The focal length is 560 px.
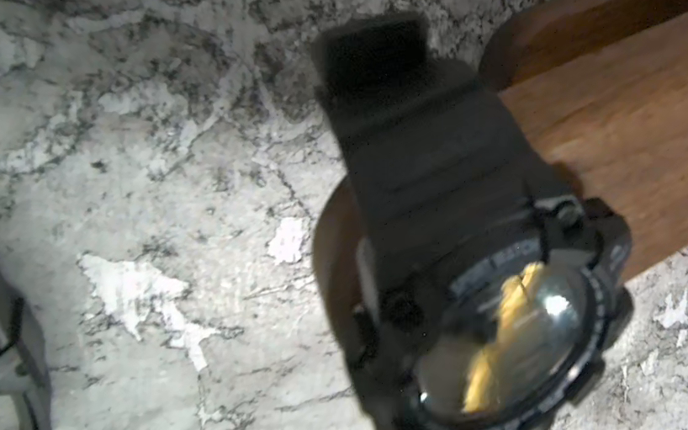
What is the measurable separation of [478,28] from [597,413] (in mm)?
163

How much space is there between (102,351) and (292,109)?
0.271ft

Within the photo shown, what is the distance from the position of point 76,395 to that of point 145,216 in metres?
0.053

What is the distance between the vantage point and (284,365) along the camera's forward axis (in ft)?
0.651

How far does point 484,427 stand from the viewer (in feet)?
0.315

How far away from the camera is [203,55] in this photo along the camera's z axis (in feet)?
0.537

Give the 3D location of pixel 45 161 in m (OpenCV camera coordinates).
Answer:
(-0.071, -0.014, 0.168)

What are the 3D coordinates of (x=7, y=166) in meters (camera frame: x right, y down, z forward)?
(-0.079, -0.013, 0.168)

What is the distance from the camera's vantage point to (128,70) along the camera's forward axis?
0.535 ft

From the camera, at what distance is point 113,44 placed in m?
0.161

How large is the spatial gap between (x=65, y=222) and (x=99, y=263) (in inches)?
0.53

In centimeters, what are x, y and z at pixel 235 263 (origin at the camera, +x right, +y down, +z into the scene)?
(-2.9, 1.3, 18.5)

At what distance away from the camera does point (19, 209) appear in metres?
0.172

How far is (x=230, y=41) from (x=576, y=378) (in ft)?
0.395

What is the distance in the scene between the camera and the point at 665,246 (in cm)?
11.4

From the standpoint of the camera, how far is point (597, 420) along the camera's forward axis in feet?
0.763

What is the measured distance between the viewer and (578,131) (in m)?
0.096

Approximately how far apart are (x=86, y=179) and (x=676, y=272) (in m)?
0.211
